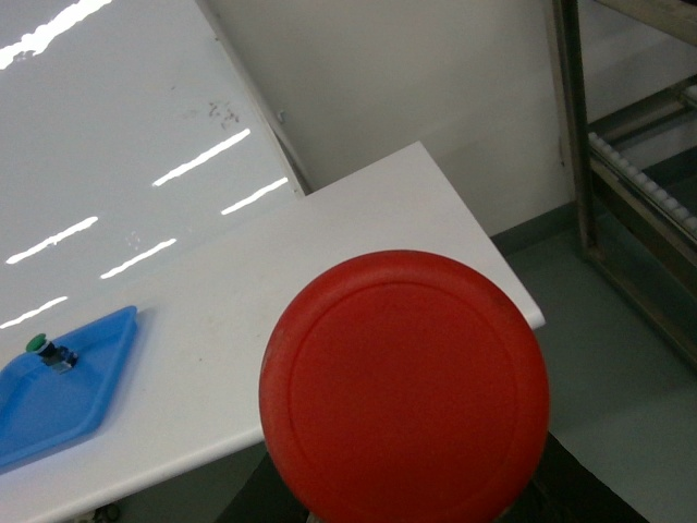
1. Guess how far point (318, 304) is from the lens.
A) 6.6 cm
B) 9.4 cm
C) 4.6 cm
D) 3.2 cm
A) 6.6 cm
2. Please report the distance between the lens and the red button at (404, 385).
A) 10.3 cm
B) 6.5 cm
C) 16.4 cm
B) 6.5 cm
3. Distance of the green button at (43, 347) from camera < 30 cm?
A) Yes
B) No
B) No
